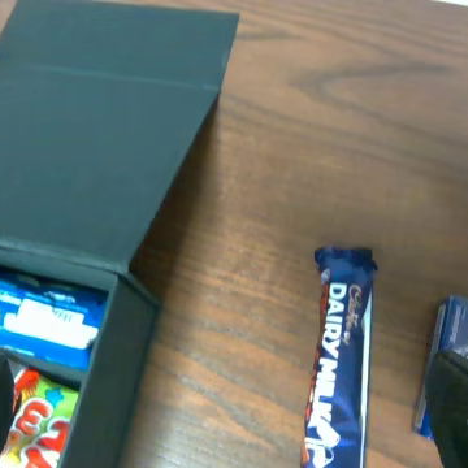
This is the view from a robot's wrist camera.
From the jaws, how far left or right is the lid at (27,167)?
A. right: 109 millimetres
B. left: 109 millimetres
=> B
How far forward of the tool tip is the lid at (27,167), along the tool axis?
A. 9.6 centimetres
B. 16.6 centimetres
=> B
